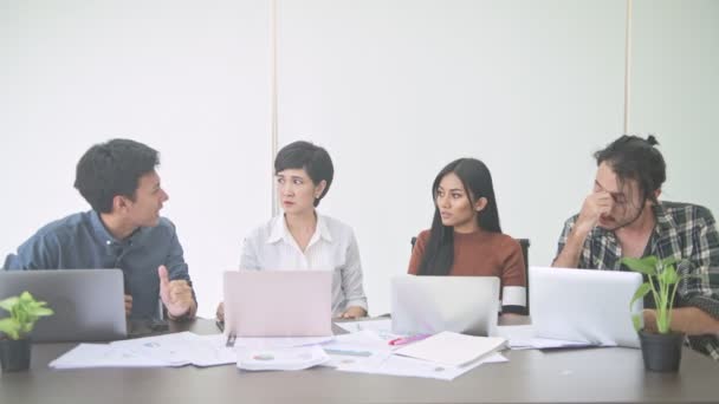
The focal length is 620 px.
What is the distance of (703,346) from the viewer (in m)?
1.87

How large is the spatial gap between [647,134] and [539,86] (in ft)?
2.26

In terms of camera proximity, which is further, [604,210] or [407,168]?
[407,168]

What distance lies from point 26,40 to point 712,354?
3.56 m

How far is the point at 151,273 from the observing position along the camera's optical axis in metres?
2.23

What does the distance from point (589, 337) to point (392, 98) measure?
2.15 meters

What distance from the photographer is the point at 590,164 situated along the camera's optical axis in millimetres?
3482

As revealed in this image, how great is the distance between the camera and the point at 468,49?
3.48m

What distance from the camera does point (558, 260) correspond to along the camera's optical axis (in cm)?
220

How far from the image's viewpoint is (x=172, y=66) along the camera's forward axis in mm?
3465

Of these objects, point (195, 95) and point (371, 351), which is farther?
point (195, 95)

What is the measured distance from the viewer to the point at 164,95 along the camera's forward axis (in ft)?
11.4

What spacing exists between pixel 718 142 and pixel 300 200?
2581 mm

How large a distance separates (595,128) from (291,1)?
187cm

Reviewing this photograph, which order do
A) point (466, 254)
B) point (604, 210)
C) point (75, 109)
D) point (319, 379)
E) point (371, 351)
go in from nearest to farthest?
point (319, 379) → point (371, 351) → point (604, 210) → point (466, 254) → point (75, 109)

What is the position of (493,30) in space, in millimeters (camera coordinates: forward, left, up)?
(3486, -760, 974)

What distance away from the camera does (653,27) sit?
11.6 ft

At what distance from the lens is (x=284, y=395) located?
1188 millimetres

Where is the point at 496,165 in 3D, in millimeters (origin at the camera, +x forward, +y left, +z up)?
(3500, -776, 205)

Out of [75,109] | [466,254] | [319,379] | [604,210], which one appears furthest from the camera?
[75,109]

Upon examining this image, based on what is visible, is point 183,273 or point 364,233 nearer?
point 183,273

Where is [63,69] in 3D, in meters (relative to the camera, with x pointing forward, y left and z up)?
(3.44, 1.65, 0.74)

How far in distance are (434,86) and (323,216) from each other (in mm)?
1206
